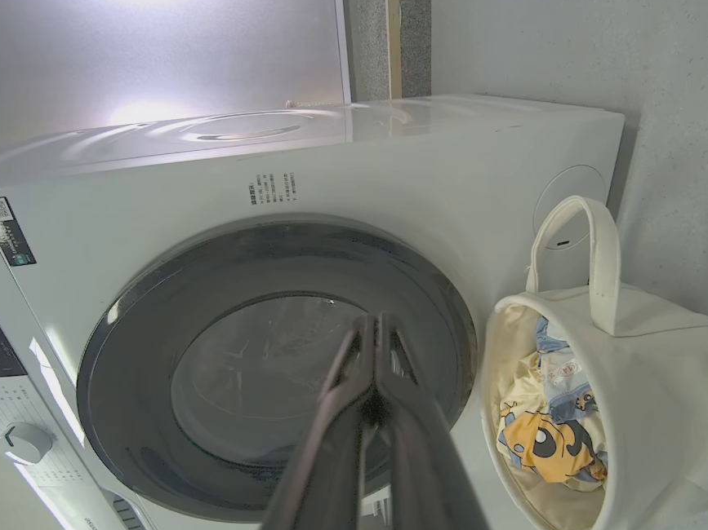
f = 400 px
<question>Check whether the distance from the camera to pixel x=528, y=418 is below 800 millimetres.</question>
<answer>yes</answer>
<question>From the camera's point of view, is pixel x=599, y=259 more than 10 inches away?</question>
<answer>yes</answer>
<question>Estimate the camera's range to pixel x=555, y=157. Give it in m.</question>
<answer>Around 0.449 metres.</answer>
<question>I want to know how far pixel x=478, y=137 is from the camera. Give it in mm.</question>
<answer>Depth: 424 millimetres.</answer>
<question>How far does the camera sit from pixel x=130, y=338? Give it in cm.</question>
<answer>Pixel x=130, y=338 sits about 43.3 centimetres away.</answer>
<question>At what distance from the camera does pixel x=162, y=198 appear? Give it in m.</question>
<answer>It's 0.401 metres away.</answer>
